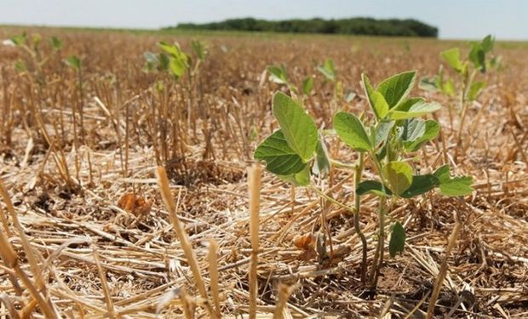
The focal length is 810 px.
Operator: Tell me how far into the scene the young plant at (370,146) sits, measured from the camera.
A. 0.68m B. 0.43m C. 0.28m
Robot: A
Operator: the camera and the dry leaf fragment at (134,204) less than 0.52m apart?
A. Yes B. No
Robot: B
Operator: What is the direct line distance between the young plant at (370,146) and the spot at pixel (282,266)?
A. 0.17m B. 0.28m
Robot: A
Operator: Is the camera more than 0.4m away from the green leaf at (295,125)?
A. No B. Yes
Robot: B
